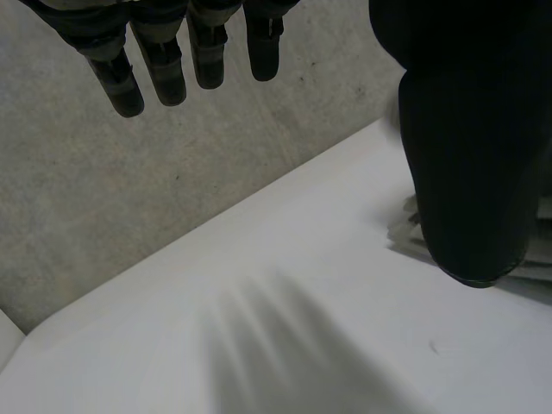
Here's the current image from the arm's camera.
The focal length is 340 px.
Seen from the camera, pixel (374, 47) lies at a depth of 71.8 centimeters.
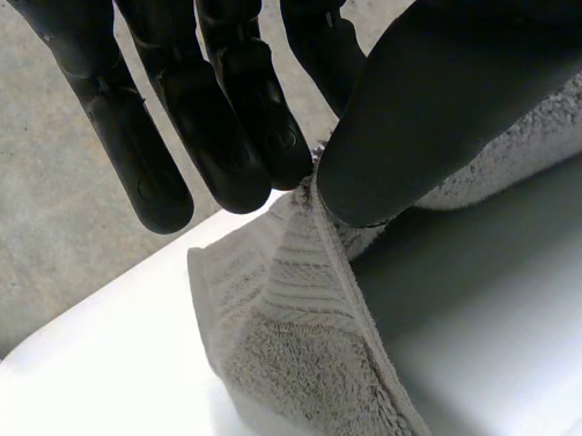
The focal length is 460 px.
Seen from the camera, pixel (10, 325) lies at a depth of 58.8 centimeters.
